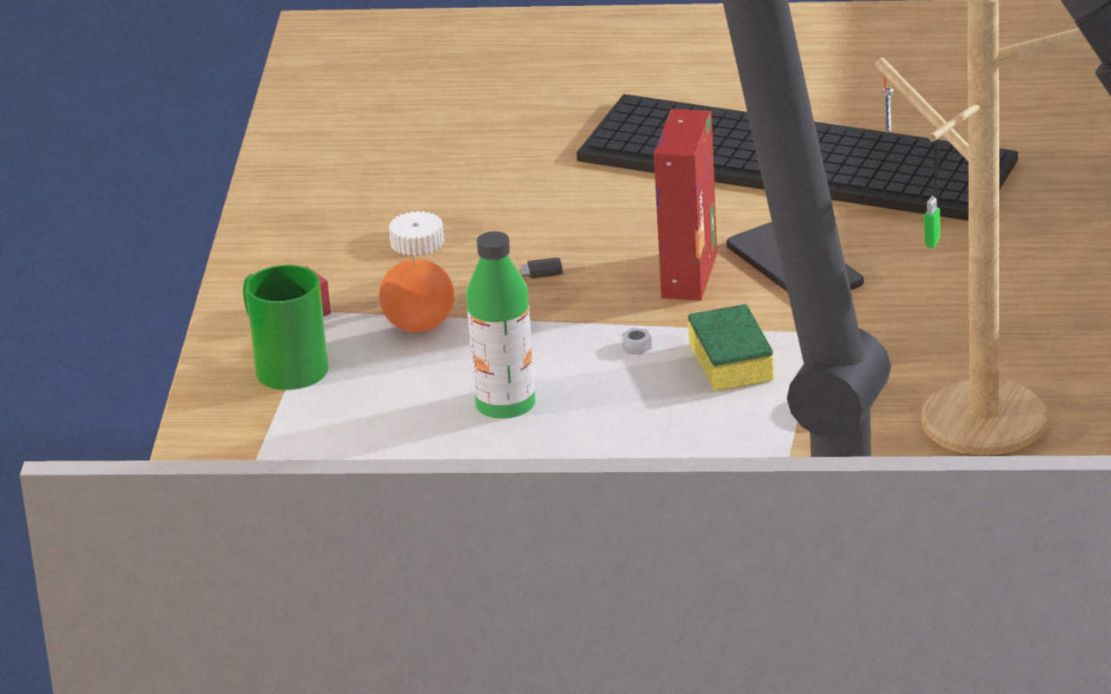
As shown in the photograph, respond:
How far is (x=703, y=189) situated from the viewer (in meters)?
3.94

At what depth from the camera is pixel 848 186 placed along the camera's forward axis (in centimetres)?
410.9

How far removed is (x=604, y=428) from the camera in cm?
378.2

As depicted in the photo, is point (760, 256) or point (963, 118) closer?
point (963, 118)

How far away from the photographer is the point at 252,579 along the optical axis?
3.34 m

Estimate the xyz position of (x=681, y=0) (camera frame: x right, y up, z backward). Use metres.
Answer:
(0.189, 0.519, -6.104)

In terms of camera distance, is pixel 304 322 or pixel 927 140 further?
pixel 927 140

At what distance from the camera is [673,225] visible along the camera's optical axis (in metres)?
3.93

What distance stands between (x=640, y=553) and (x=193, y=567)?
0.37m

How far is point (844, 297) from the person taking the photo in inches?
137.70

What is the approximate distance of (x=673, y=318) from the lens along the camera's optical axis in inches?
155.14

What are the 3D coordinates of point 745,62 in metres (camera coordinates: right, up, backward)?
(0.158, 0.237, -3.390)

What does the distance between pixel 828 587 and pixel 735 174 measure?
0.93m

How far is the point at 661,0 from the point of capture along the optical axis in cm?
610.8

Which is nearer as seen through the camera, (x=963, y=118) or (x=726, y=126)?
(x=963, y=118)

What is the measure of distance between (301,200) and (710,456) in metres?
0.65

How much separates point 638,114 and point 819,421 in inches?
31.39
